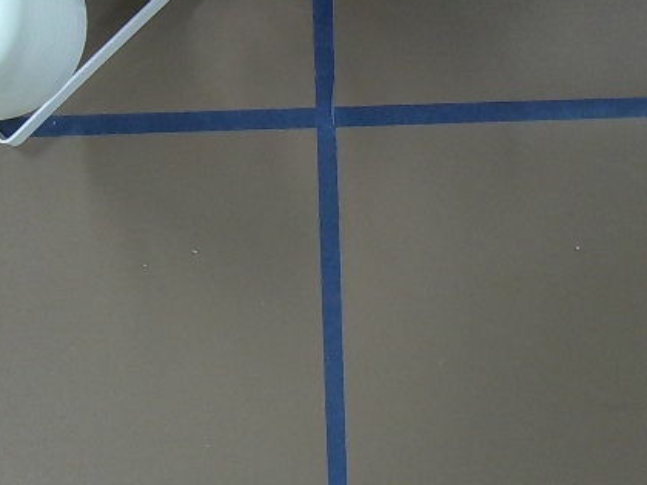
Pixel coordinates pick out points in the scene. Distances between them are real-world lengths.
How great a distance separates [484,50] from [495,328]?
138 millimetres

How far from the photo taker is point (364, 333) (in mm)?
362

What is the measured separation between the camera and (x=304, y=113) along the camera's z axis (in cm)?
35.3

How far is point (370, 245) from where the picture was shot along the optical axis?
1.182 feet

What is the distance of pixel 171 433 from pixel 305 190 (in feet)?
0.461

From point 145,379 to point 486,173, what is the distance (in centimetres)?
19.9

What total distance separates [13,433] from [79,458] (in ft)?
0.116

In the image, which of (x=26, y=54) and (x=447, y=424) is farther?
(x=447, y=424)

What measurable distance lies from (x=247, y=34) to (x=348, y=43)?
4.9 centimetres

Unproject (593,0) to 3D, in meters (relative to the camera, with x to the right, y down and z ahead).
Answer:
(0.132, -0.118, 0.363)

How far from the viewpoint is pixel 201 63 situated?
0.348 m

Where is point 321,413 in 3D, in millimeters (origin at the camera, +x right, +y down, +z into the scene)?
(-1, 87, 363)

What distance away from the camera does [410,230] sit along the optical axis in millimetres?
361

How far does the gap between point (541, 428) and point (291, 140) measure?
7.72 inches

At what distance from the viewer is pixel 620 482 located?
1.243 ft

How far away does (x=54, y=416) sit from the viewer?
0.351 meters

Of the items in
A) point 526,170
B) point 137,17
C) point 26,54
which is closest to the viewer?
point 26,54

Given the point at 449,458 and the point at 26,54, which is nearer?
the point at 26,54

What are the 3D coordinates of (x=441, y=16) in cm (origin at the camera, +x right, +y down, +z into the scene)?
(5.7, -10.9, 35.7)

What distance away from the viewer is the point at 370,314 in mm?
362

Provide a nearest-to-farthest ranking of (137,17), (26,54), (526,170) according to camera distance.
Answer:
(26,54) < (137,17) < (526,170)

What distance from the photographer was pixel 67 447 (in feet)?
1.156
